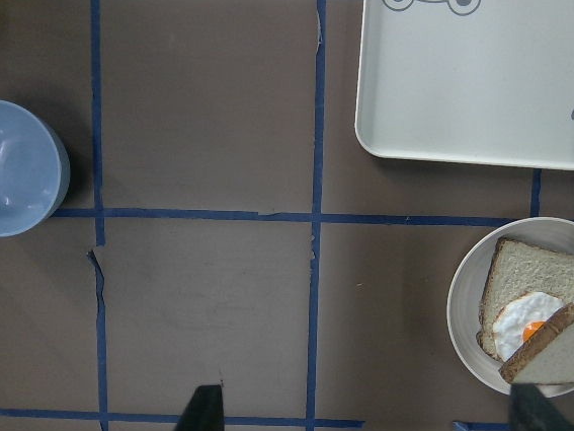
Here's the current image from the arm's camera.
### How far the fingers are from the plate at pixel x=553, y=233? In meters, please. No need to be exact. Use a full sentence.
From the fingertips, the distance to the plate at pixel x=553, y=233 comes to 0.42 metres.

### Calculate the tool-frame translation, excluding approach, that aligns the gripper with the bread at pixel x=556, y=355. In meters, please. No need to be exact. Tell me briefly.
You'd move 0.20 metres to the right and 0.09 metres down.

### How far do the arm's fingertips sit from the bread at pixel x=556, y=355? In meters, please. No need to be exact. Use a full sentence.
The gap from the gripper tips to the bread at pixel x=556, y=355 is around 0.35 metres.

